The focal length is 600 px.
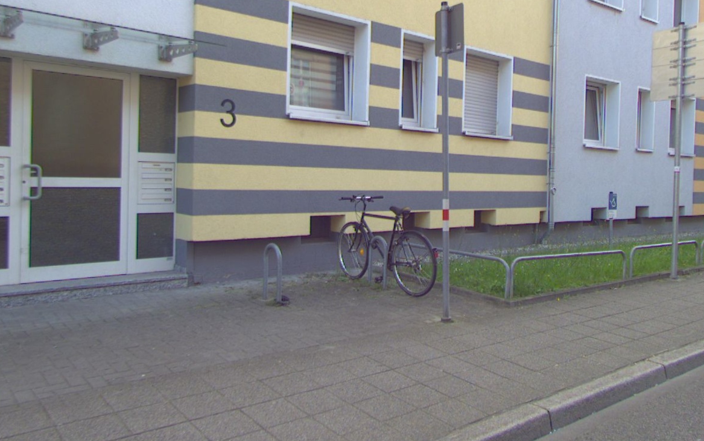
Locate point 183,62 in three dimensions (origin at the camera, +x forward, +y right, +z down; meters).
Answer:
(6.49, -1.82, -1.65)

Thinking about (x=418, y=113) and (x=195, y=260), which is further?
(x=418, y=113)

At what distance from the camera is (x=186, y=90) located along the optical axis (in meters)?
6.64

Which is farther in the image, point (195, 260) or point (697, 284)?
point (697, 284)

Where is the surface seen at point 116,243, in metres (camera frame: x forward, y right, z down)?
(6.56, -2.50, 0.23)

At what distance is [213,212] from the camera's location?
675 cm

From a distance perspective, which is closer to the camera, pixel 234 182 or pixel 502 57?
pixel 234 182

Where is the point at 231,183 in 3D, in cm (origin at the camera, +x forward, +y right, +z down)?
(689, -136, -41)

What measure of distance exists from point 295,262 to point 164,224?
5.45 ft

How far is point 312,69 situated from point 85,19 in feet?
9.88

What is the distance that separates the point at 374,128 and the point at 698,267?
17.7 ft

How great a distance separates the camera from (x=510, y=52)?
9.83m

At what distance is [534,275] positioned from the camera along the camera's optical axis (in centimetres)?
725

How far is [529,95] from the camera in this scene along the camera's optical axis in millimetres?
10230

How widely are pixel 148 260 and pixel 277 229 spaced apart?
147 centimetres

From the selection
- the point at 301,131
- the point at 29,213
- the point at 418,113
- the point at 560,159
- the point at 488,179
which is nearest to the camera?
the point at 29,213

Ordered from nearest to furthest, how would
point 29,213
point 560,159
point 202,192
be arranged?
point 29,213
point 202,192
point 560,159

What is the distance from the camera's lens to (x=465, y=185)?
9379mm

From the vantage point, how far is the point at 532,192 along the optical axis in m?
10.5

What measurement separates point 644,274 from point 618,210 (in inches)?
177

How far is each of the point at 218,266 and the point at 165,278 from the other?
2.07 ft

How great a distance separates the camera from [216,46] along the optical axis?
21.5ft

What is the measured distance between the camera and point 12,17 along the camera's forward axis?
525 centimetres
